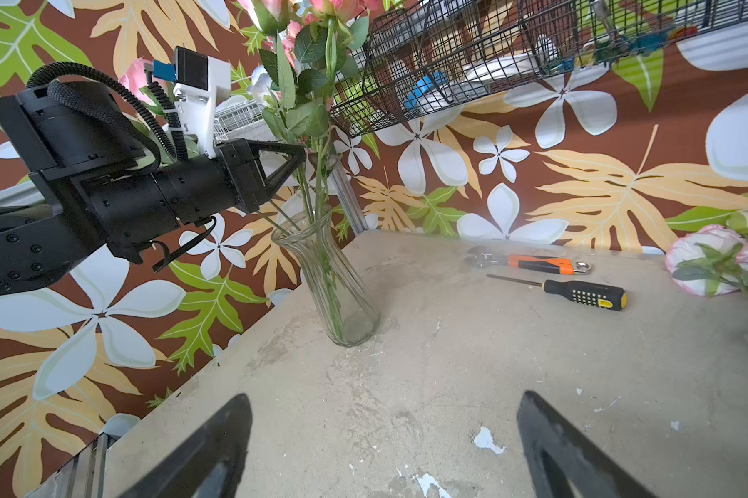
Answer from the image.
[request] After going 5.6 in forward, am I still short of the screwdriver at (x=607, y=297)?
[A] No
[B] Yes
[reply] [B] Yes
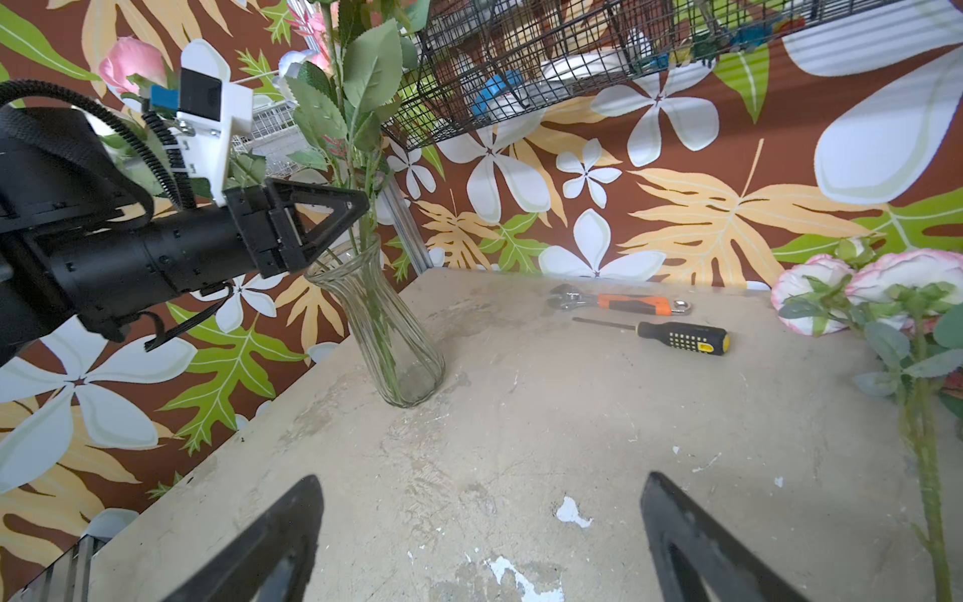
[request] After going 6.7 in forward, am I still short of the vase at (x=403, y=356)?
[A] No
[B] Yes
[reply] [B] Yes
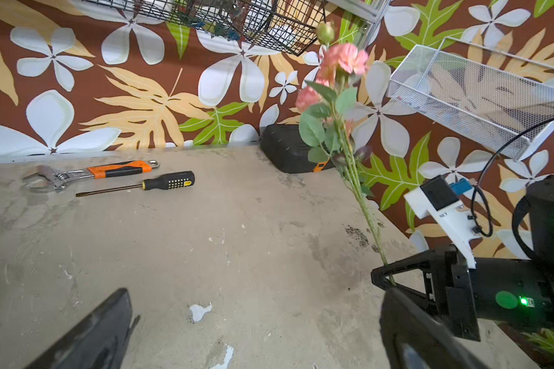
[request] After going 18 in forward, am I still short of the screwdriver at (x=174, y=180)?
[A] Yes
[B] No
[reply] [B] No
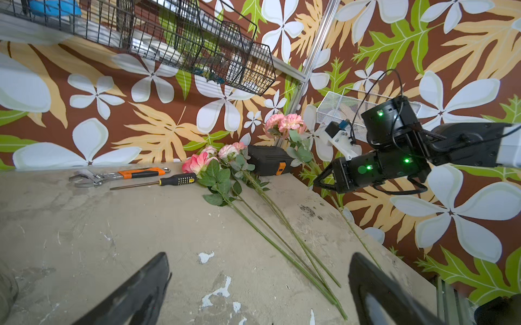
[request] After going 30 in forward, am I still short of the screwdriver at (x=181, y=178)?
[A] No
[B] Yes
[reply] [A] No
